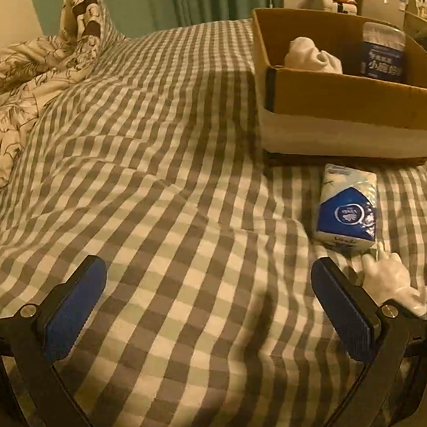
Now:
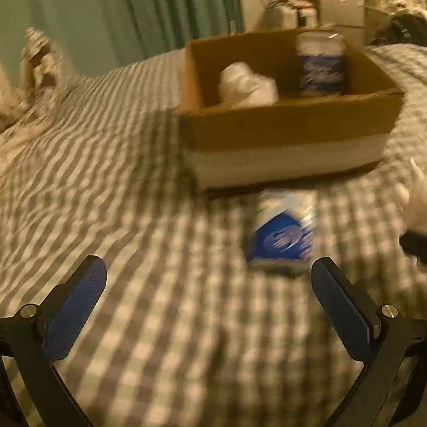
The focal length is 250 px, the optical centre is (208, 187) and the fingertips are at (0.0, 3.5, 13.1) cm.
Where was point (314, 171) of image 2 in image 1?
[372, 154]
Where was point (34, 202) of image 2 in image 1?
[71, 147]
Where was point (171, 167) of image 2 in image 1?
[228, 128]
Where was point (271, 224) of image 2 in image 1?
[338, 198]
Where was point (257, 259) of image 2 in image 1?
[321, 232]
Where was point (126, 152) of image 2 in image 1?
[177, 107]
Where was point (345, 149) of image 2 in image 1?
[403, 138]
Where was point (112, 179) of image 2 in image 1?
[162, 132]
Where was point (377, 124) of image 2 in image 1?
out of view
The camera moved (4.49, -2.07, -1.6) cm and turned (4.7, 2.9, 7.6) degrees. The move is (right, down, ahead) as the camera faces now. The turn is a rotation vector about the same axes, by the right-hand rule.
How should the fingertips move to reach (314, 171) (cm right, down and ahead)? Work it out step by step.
In image 1: (372, 154)
Lens distortion: too large to triangulate
Depth by eye ~ 23.4 cm
Right of the camera ~ 10.6 cm
Down from the camera ~ -1.7 cm
From the fingertips = (right, down, depth) - fingertips = (10.6, -1.7, 23.4) - (0.0, 3.5, 13.1) = (10.6, -5.2, 10.3) cm
Is that point where the fingertips would close? no
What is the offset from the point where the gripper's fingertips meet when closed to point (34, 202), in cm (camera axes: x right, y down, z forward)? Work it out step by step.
In image 1: (71, 147)
Lens distortion: too large to triangulate
Depth by eye ~ 23.1 cm
Right of the camera ~ -19.6 cm
Down from the camera ~ 1.6 cm
From the fingertips = (right, down, depth) - fingertips = (-19.6, 1.6, 23.1) - (0.0, 3.5, 13.1) = (-19.6, -1.9, 10.0) cm
Is that point where the fingertips would close? no
